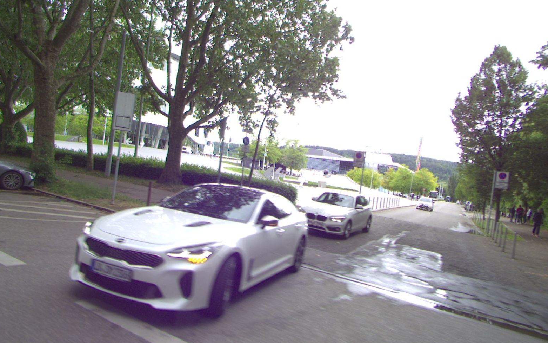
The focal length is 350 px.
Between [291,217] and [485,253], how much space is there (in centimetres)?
954

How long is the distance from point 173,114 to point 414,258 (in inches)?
610

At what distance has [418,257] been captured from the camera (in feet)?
32.0

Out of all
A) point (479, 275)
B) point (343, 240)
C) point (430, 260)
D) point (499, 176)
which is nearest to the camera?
point (479, 275)

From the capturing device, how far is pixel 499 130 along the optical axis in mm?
20526

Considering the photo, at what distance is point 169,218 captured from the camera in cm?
415

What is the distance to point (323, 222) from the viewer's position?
10.9 meters

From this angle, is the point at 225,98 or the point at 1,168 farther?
the point at 225,98

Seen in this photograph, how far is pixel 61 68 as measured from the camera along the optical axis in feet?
117

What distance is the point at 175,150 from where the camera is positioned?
65.5 feet

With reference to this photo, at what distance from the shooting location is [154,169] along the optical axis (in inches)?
884

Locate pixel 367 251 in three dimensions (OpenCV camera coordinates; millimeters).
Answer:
(2553, 2116, 9467)

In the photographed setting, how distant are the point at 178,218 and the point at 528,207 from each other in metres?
43.1

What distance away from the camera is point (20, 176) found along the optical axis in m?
12.1

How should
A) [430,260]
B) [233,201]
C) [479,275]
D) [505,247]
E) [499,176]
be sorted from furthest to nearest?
[499,176], [505,247], [430,260], [479,275], [233,201]

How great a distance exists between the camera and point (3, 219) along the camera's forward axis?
707cm

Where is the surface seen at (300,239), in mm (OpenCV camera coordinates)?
(472, 1192, 6247)

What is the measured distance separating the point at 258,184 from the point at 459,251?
997 cm

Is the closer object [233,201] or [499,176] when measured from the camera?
[233,201]

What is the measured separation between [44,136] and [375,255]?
13.3 meters

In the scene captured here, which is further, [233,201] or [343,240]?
[343,240]

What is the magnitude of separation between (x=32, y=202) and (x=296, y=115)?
12.6 meters

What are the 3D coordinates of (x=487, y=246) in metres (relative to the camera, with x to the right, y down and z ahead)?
(8.66, 2.92, 14.07)
